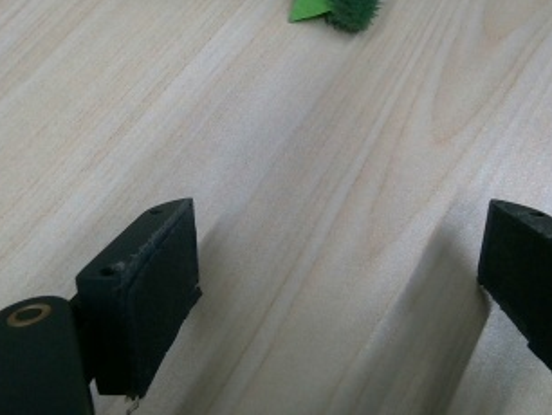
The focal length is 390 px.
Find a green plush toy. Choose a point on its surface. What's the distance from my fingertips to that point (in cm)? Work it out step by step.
Where the fingertips would meet: at (338, 224), depth ≈ 11.4 cm
Green plush toy: at (343, 2), depth ≈ 12.1 cm
Forward = object depth − fingertip depth = 12.1 − 11.4 = 0.7 cm
Right of the fingertips ≈ 0.2 cm
Down from the fingertips ≈ -6.8 cm
Distance = √(forward² + right² + down²) = √(0.7² + 0.2² + (-6.8)²) = 6.8 cm
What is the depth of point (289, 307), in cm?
10.4
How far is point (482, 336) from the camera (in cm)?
10.3
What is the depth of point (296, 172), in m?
0.12
